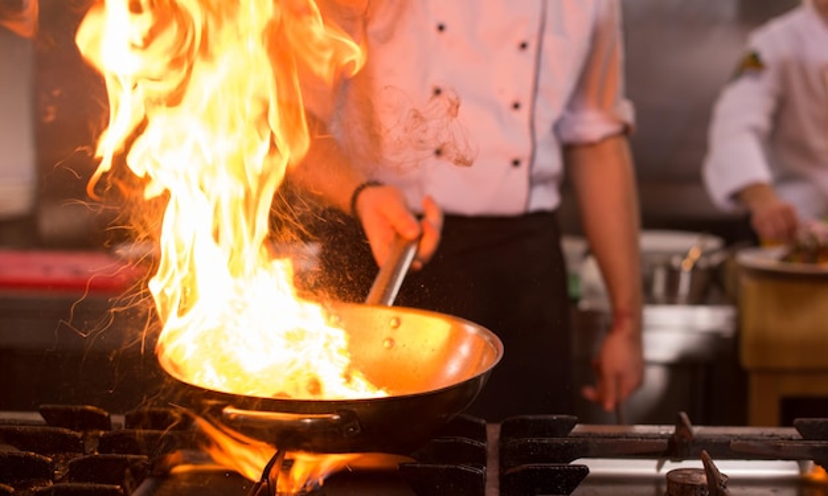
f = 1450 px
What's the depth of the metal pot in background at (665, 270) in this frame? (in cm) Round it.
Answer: 283 cm
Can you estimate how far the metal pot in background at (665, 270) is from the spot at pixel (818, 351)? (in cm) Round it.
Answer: 32 cm
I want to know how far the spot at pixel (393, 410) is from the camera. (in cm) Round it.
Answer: 154 cm
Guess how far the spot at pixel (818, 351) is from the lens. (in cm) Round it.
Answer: 274 cm
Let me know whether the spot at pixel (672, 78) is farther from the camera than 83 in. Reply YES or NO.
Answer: YES
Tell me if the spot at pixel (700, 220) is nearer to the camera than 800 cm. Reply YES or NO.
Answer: YES
